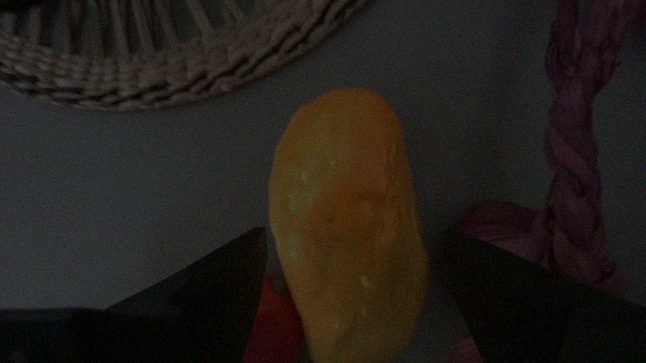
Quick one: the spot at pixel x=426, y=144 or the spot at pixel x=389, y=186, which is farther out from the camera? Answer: spot at pixel x=426, y=144
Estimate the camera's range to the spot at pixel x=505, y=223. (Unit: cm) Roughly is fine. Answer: 12
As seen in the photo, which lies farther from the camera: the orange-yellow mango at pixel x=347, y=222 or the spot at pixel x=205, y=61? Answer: spot at pixel x=205, y=61
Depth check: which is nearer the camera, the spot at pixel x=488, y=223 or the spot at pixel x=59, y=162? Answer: spot at pixel x=488, y=223
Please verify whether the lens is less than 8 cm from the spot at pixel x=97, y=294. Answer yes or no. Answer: No.
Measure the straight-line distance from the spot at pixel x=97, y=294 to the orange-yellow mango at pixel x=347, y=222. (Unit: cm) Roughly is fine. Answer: 17
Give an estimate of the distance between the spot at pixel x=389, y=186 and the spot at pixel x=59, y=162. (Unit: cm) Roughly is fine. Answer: 20
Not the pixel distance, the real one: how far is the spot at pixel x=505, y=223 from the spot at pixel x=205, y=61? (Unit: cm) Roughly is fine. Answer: 16
